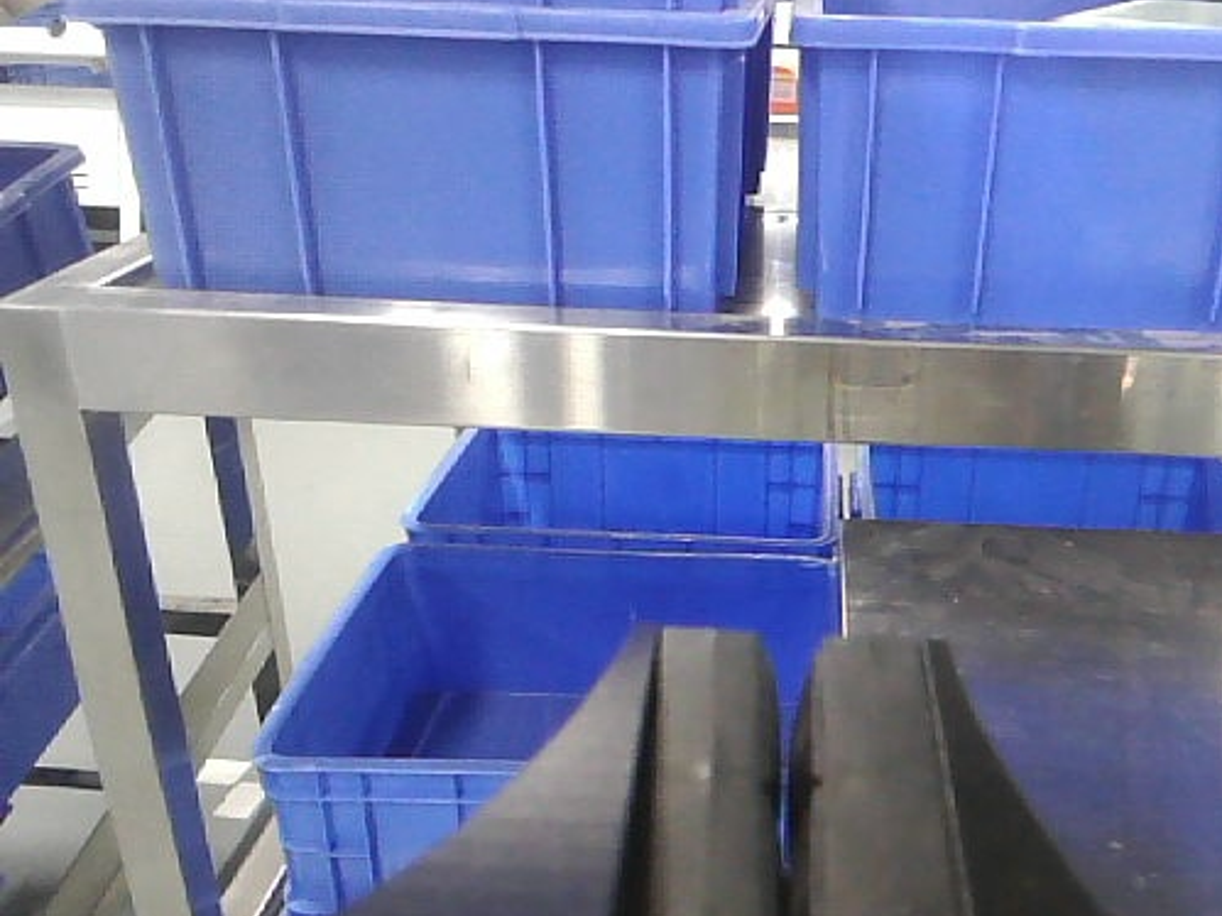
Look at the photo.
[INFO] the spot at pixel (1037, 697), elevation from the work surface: 0 millimetres
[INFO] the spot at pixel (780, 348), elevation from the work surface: 97 millimetres
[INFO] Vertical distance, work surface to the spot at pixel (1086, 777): 0 millimetres
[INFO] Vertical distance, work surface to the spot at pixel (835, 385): 78 millimetres
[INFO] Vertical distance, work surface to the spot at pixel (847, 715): 239 millimetres
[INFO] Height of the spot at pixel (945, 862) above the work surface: 240 millimetres
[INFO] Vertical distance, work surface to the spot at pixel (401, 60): 229 millimetres
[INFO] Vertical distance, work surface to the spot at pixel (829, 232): 144 millimetres
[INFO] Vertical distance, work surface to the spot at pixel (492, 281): 114 millimetres
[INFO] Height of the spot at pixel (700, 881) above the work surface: 237 millimetres
